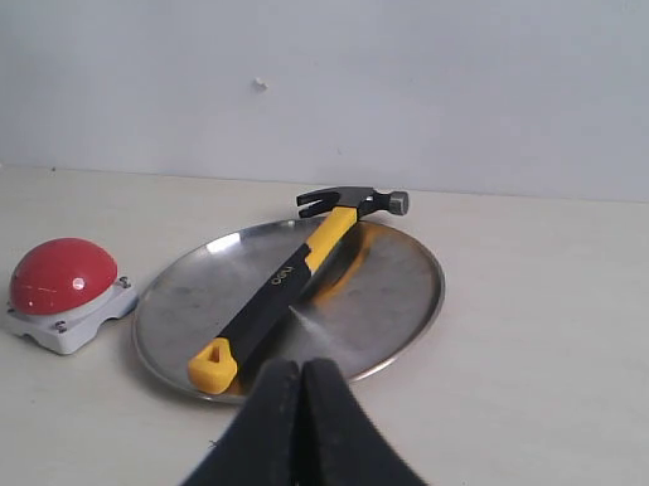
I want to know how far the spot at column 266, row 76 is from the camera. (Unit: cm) 71.5
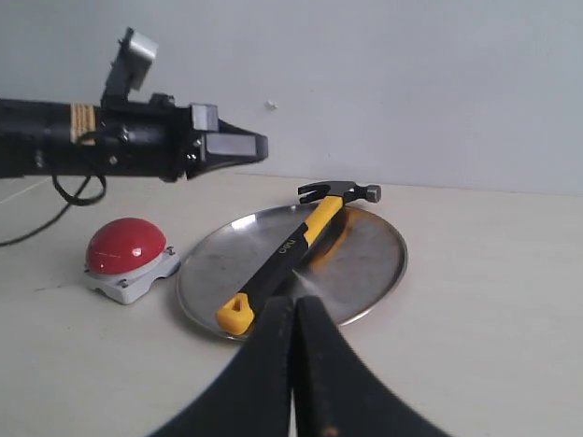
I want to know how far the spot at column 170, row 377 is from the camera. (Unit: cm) 42.7
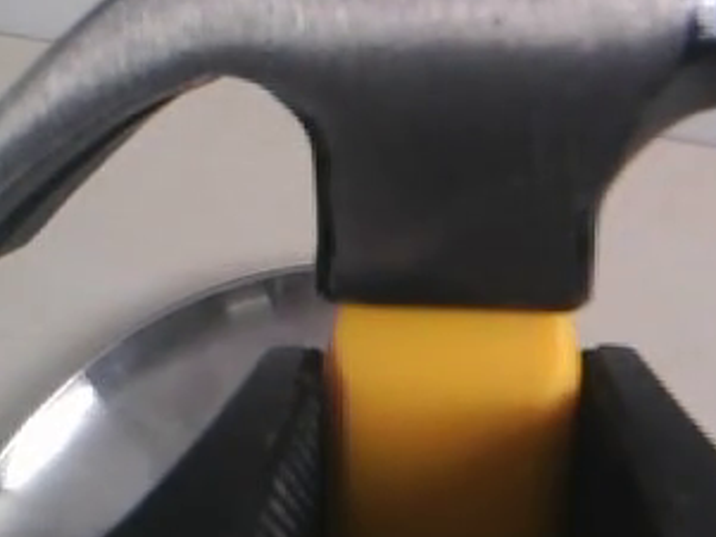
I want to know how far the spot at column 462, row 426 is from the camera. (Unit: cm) 10.1
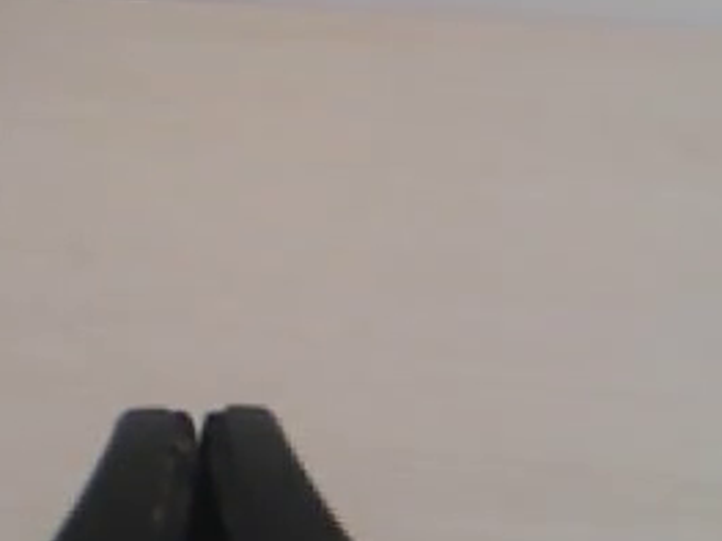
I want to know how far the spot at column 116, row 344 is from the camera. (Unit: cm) 44.9
